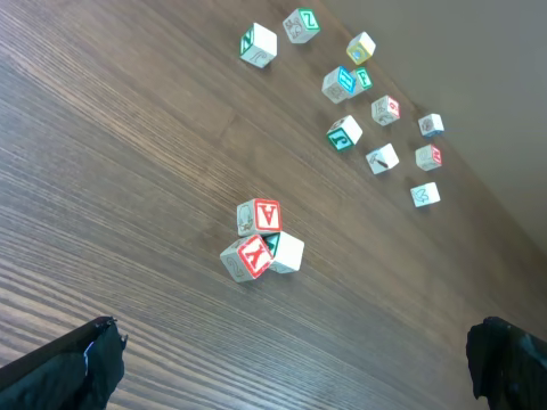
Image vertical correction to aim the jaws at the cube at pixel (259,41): Up
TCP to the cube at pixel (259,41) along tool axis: 0.358 meters
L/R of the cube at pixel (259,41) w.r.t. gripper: Left
